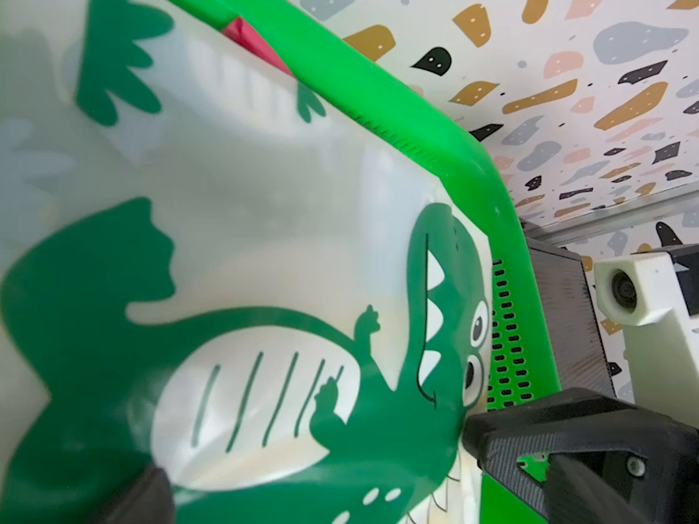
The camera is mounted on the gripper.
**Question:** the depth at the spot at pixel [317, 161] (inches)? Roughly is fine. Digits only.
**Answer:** 5

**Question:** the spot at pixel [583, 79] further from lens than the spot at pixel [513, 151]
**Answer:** no

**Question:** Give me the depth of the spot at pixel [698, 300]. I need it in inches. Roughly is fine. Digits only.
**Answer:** 7

